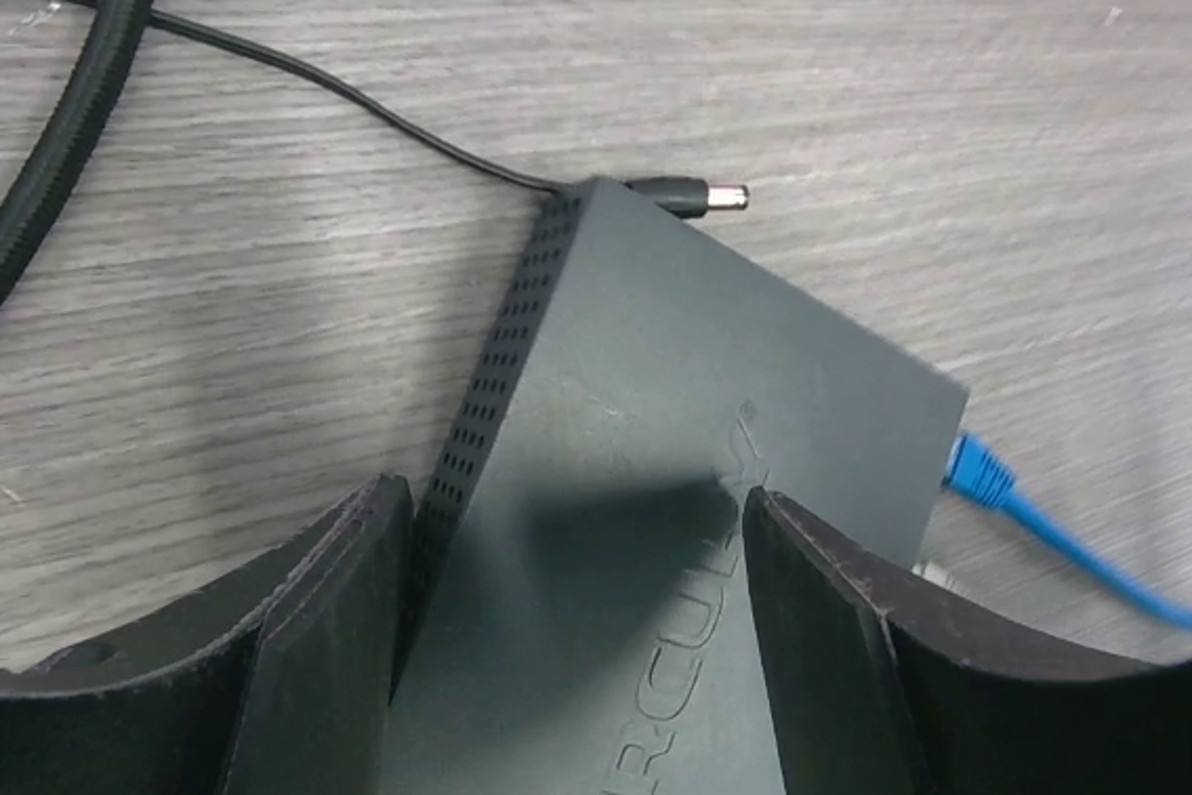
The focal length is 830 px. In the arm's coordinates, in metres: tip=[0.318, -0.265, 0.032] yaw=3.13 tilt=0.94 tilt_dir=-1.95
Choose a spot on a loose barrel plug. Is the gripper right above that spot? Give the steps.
Loose barrel plug: at (711, 196)
Spot straight below the gripper: (584, 509)
Error right in the picture ~ 0.030 m
Error up in the picture ~ 0.060 m
Picture right, in the arm's axes = (cos(yaw), sin(yaw)) = (cos(3.13), sin(3.13)) = (-1.000, 0.012)
Picture up, in the arm's axes = (-sin(yaw), cos(yaw)) = (-0.012, -1.000)
Move = error right * picture right + error up * picture up = 0.030 * (-1.000, 0.012) + 0.060 * (-0.012, -1.000) = (-0.031, -0.060) m
New position = tip + move = (0.318, -0.265) + (-0.031, -0.060) = (0.287, -0.325) m
Distance to move = sqrt((-0.031)**2 + (-0.060)**2) = 0.068 m
Lined up (within 0.02 m)? 0.068 >= 0.02, so no
